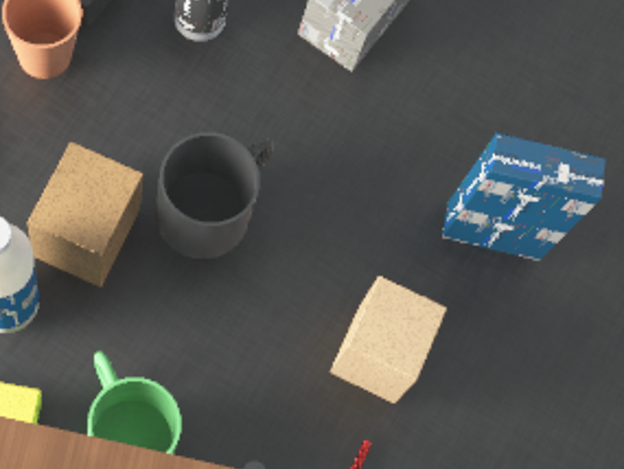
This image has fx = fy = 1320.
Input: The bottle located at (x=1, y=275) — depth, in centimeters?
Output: roughly 105.5 centimetres
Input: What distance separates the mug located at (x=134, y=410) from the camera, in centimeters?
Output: roughly 118.1 centimetres
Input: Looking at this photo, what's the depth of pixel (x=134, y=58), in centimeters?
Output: roughly 130.1 centimetres
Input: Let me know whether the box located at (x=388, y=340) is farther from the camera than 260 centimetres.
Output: no
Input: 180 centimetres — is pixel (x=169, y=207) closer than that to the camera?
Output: yes
